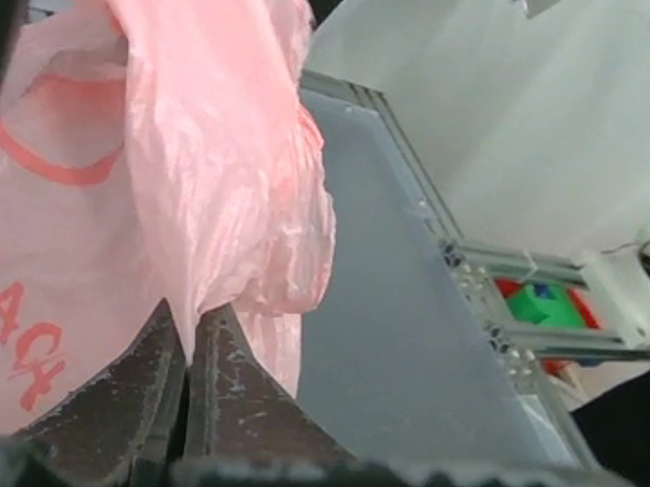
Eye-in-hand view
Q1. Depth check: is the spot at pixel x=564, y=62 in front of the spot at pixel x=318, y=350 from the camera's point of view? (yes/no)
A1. no

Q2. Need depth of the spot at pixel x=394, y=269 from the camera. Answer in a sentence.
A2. From where the picture was taken, the spot at pixel x=394, y=269 is about 34.7 in away.

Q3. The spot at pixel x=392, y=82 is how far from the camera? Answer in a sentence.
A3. Measured from the camera, the spot at pixel x=392, y=82 is 50.4 in away.

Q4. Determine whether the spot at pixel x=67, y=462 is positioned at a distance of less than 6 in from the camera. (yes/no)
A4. yes

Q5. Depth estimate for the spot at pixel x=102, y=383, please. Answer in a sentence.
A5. The scene depth at the spot at pixel x=102, y=383 is 3.7 in.

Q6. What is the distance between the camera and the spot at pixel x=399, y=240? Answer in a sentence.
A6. The spot at pixel x=399, y=240 is at a depth of 36.7 in.

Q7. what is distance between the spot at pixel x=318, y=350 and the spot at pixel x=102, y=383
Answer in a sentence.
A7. As the crow flies, the spot at pixel x=318, y=350 to the spot at pixel x=102, y=383 is 24.7 in.

